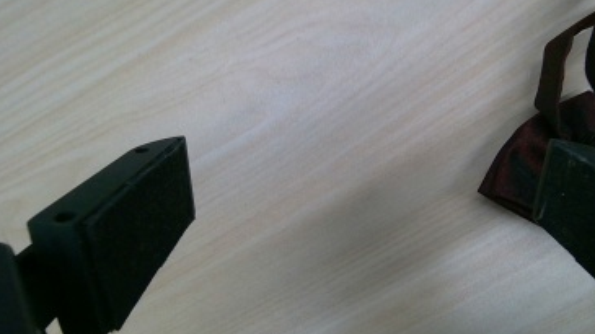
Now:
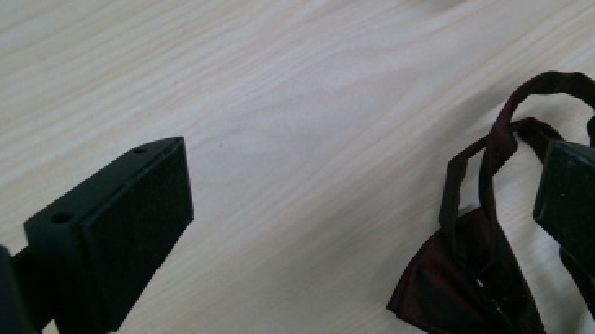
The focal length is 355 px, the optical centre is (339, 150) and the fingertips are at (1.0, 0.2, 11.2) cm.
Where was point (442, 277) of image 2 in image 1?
[539, 161]
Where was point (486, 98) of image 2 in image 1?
out of view
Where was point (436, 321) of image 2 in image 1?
[531, 201]
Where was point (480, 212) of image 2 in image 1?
[590, 95]
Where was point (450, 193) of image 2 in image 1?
[548, 79]
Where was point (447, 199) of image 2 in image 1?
[545, 86]
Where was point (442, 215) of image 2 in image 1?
[539, 101]
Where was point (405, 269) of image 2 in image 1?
[497, 154]
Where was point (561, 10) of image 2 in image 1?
out of view
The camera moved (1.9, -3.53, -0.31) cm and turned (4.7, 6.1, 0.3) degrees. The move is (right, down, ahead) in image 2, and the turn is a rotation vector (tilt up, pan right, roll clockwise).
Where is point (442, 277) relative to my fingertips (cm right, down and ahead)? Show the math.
Match in image 1: (539, 161)
Lens distortion: small
Corrected for the turn = (539, 161) rotated by (-4.7, -6.1, -0.3) degrees = (493, 188)
Shift in y = 188 − 277 = -89 px
Pixels from centre = 188 − 150 = 38 px
Depth = (focal length × move down − pixels from centre × move ahead) ÷ shift = (355 × (-3.53) − 38 × (-0.31)) ÷ (-89) = (-1253.15 − (-11.78)) ÷ (-89) = -1241.37 ÷ (-89) = 13.9 cm
Right of the camera = (x − centre x) × depth ÷ focal length = (442 − 339) × 13.9 ÷ 355 = 4.0 cm
Down from the camera = (y − centre y) × depth ÷ focal length = (277 − 150) × 13.9 ÷ 355 = 5.0 cm
Offset = (right, down, depth) − fingertips = (4.0, 5.0, 13.9) − (1.0, 0.2, 11.2) = (3.0, 4.8, 2.7) cm
Between the fingers? no
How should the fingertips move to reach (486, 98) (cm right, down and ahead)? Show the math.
Match in image 1: out of view, so can't triangulate
Depth ≈ 16.5 cm
Right of the camera = (x − centre x) × depth ÷ focal length = (486 − 339) × 16.5 ÷ 355 = 6.8 cm
Down from the camera = (y − centre y) × depth ÷ focal length = (98 − 150) × 16.5 ÷ 355 = -2.4 cm
Offset = (right, down, depth) − fingertips = (6.8, -2.4, 16.5) − (1.0, 0.2, 11.2) = (5.8, -2.6, 5.3) cm
Between the fingers? no
